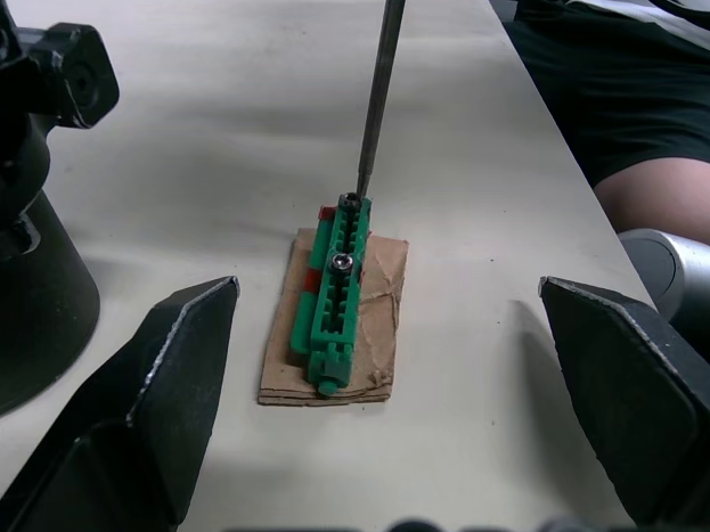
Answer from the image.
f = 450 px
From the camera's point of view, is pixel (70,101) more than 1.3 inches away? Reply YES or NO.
YES
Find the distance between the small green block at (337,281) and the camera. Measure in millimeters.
98 millimeters
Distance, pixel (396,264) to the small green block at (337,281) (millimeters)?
22 millimeters
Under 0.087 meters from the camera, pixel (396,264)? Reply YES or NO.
NO
